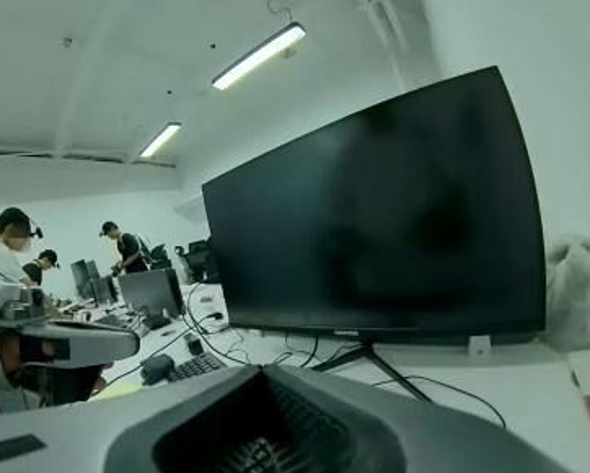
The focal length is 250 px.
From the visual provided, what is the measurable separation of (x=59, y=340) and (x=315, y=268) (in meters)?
0.368

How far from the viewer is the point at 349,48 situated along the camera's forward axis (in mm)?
2697

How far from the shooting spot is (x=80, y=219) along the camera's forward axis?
3234 millimetres

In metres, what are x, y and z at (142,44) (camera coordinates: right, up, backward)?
(-1.600, 2.107, -1.976)

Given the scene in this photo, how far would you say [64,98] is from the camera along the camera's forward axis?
210.7 cm

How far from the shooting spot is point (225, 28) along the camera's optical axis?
2.155 m

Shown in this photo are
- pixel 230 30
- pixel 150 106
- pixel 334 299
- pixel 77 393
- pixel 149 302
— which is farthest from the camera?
pixel 150 106

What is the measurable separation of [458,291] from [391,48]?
314.6cm

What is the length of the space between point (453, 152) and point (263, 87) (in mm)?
3719

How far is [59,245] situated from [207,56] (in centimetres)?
358.4

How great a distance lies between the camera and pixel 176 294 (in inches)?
39.05

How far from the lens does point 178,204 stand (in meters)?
4.689

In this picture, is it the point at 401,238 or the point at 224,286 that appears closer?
the point at 401,238

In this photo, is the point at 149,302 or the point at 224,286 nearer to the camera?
the point at 224,286

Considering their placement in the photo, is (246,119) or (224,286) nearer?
(224,286)

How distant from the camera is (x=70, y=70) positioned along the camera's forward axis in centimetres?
179.0

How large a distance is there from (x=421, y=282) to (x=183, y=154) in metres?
5.187

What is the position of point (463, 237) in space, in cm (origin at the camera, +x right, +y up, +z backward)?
(22.8, -0.1, -30.4)

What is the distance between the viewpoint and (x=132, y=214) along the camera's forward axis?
397.4cm

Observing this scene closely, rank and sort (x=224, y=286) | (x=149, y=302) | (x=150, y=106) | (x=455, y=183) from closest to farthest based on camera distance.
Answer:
(x=455, y=183) → (x=224, y=286) → (x=149, y=302) → (x=150, y=106)

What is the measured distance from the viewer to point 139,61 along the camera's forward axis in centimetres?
217.6

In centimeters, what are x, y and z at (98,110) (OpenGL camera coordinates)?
(-273.6, 182.1, -263.3)

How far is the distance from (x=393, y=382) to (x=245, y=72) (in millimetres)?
2842
